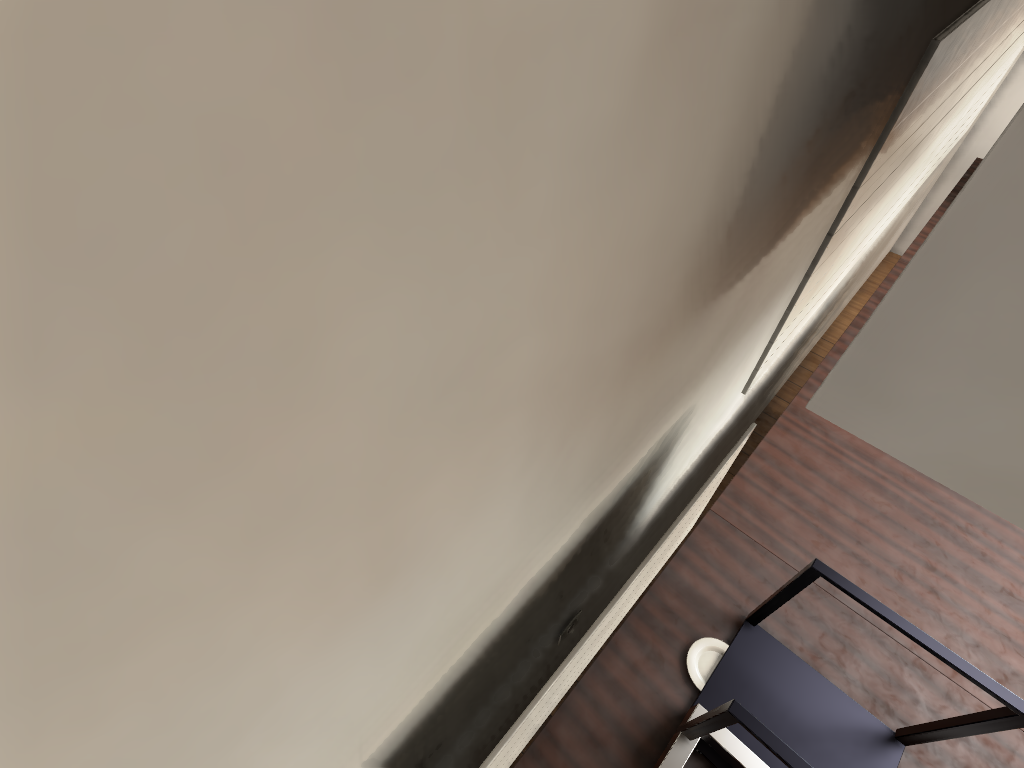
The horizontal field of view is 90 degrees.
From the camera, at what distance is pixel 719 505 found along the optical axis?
4.037ft

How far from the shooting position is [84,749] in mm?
227

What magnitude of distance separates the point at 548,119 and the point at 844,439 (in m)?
1.437

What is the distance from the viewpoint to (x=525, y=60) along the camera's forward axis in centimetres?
20.1

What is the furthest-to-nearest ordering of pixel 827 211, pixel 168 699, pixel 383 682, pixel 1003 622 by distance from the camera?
pixel 1003 622 → pixel 827 211 → pixel 383 682 → pixel 168 699

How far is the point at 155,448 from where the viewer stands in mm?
173

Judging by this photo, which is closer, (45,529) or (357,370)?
(45,529)

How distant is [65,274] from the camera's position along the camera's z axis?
128mm

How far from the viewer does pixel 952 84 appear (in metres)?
1.096

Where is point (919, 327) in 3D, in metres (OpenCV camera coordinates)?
(0.335, -0.047, 0.420)

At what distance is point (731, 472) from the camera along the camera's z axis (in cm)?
230.6

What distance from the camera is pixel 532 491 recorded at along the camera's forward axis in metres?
0.502

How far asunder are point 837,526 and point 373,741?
1.113 metres

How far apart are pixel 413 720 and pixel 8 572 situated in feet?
2.003

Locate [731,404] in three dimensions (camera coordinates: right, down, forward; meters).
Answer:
(0.589, 0.055, 1.369)

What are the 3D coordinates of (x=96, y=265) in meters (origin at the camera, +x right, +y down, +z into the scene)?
(-0.107, -0.031, 0.132)

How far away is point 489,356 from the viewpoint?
30.2 centimetres

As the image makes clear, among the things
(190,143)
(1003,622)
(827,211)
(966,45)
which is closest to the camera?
(190,143)

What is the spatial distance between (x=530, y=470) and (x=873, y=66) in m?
0.612

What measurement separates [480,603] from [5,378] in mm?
525

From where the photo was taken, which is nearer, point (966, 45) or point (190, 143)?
point (190, 143)

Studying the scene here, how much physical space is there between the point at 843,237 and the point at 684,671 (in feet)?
3.211

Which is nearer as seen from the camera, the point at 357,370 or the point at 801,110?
the point at 357,370
